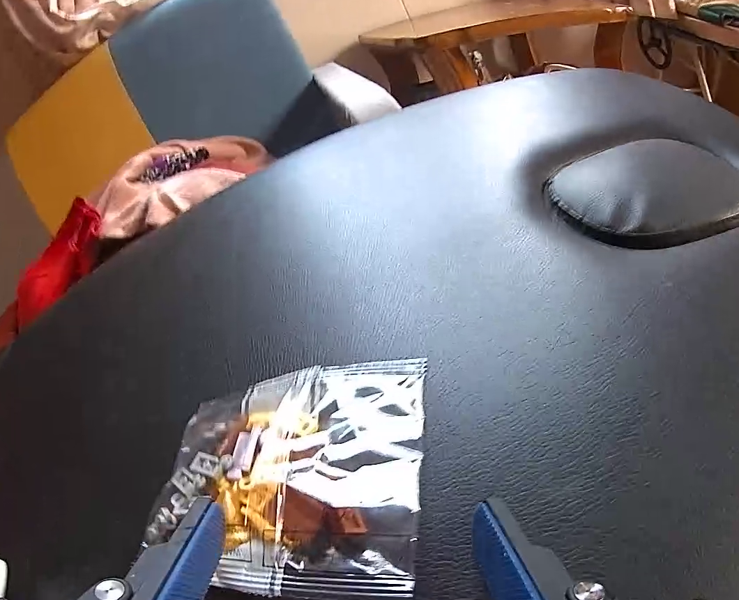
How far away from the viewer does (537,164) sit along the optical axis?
0.269 meters

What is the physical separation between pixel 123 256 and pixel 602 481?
508mm

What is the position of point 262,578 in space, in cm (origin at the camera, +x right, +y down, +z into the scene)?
(-3.5, 9.1, 11.7)

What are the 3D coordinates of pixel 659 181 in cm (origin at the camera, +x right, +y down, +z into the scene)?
(17.9, -8.4, 21.8)

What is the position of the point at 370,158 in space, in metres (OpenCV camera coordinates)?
(0.002, -0.124, 0.361)

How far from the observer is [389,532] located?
12.2cm

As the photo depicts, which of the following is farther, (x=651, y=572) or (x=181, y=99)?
(x=181, y=99)

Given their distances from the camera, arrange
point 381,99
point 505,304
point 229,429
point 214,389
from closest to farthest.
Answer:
point 229,429 → point 505,304 → point 214,389 → point 381,99

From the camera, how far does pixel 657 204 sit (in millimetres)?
203

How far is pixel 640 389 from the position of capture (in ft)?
0.438

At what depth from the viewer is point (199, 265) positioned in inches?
13.13

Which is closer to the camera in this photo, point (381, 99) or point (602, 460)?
point (602, 460)

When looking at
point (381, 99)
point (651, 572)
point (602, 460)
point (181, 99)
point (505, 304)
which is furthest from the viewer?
point (181, 99)

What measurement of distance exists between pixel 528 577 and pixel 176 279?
335 millimetres

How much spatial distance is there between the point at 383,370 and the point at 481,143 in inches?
8.85

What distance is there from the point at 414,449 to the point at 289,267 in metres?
0.164

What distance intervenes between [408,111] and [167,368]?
346 mm

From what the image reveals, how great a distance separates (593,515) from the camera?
10.8 cm

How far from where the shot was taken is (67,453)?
0.743 ft

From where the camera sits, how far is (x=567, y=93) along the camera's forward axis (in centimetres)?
36.0

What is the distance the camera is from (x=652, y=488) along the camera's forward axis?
0.349ft

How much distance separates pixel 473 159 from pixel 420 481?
0.242 metres

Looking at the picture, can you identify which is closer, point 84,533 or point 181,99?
point 84,533
